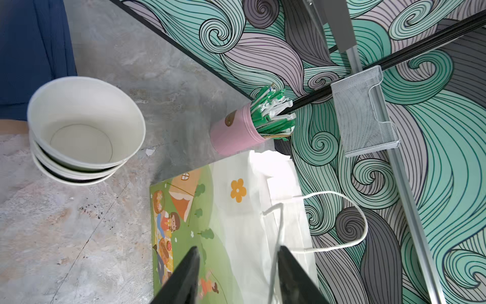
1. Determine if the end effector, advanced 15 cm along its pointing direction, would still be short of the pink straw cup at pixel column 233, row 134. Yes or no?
Yes.
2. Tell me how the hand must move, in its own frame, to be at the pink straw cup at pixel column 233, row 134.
1.0 cm to the left; 6.8 cm down; 37.0 cm forward.
